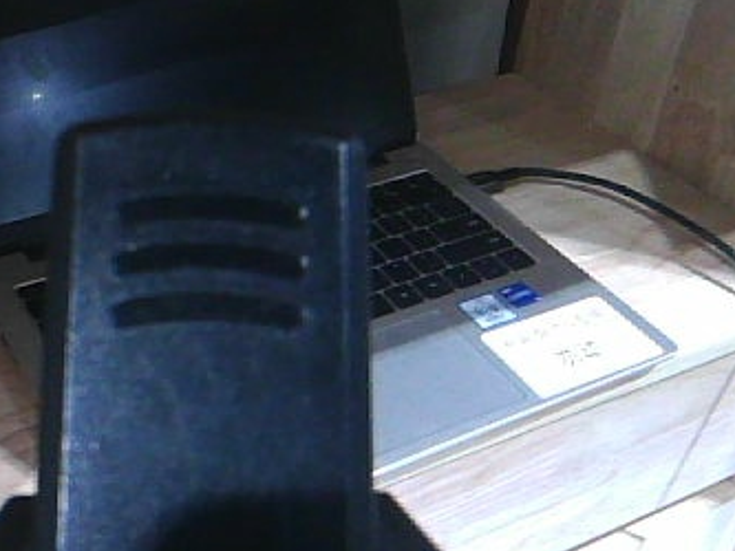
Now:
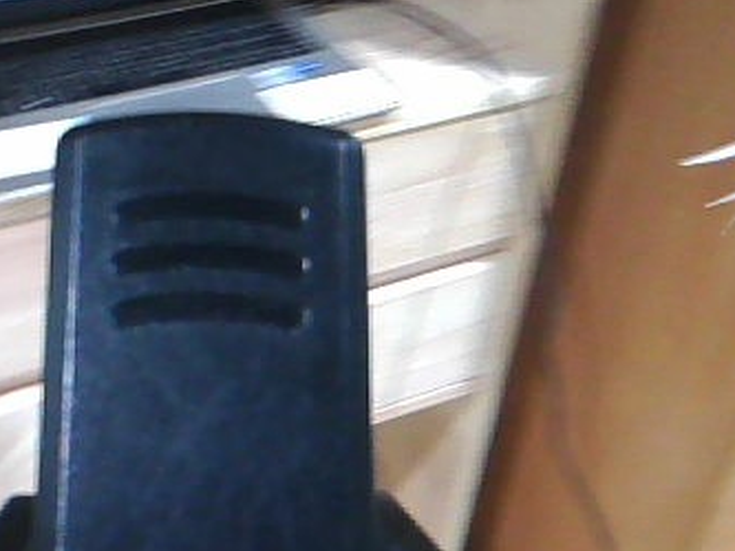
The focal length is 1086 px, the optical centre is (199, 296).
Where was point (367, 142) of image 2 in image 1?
[611, 399]
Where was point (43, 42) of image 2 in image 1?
hidden
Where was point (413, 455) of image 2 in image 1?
out of view
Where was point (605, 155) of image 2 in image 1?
out of view
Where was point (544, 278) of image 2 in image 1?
hidden
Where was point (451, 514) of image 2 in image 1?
out of view
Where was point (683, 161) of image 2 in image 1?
out of view
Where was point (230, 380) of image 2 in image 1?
moved
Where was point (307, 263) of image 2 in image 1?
moved
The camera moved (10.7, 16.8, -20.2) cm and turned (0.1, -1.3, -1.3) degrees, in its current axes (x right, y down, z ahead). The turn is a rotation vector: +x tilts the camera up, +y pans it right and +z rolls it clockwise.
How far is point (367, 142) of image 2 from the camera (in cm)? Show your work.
In image 1: (611, 399)
Lens distortion: small
Corrected for the turn = (611, 399) rotated by (-0.1, 1.3, 1.3) degrees = (637, 412)
Disparity in x = 637 − 367 = 270 px
Pixels from centre = 637 − 199 = 438 px
Depth = (focal length × move right − pixels from centre × move ahead) ÷ disparity = (1086 × 10.7 − 438 × (-20.2)) ÷ 270 = (11620.2 − (-8847.6)) ÷ 270 = 20467.8 ÷ 270 = 75.8 cm
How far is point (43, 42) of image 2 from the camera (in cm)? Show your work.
In image 1: hidden, so can't triangulate
Depth ≈ 80.2 cm
